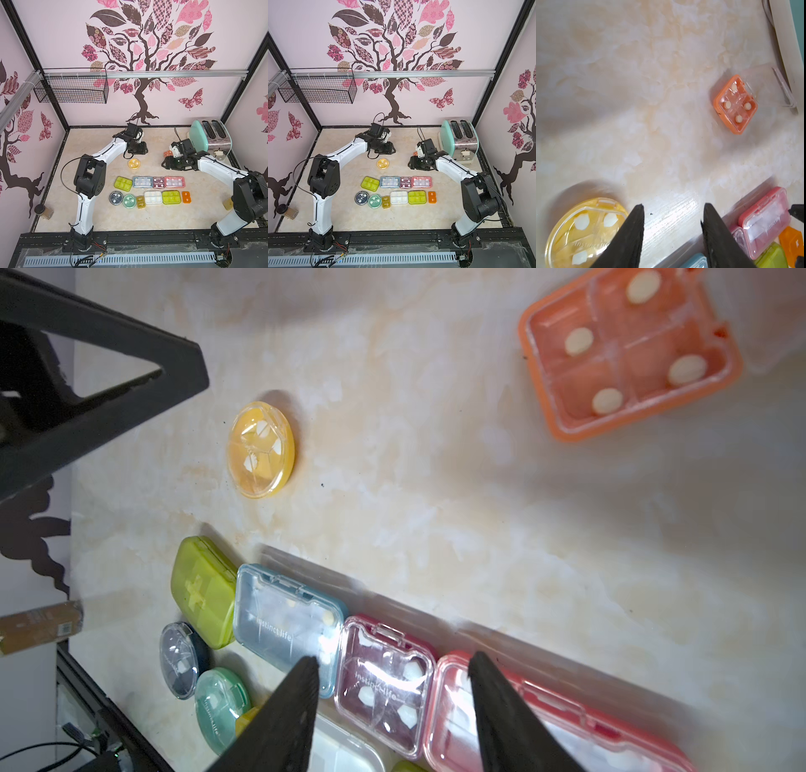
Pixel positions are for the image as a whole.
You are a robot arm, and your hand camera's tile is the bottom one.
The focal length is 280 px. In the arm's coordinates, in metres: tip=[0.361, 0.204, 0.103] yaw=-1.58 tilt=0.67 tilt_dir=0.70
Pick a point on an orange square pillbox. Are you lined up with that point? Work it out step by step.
Orange square pillbox: at (627, 350)
Where the gripper would land if lowered straight down: (465, 604)
Offset right in the picture ~ 0.080 m
Offset up in the picture ~ 0.124 m
Picture right, in the arm's axes = (cos(yaw), sin(yaw)) = (cos(-1.58), sin(-1.58)) = (-0.009, -1.000)
Picture up, in the arm's axes = (-sin(yaw), cos(yaw)) = (1.000, -0.009)
Move = offset right * picture right + offset up * picture up = 0.080 * (-0.009, -1.000) + 0.124 * (1.000, -0.009) = (0.123, -0.081) m
Goal = tip + move = (0.361, 0.204) + (0.123, -0.081) = (0.484, 0.123) m
Distance to move = sqrt(0.123**2 + (-0.081)**2) = 0.147 m
Lined up (within 0.02 m)? 0.147 >= 0.02, so no
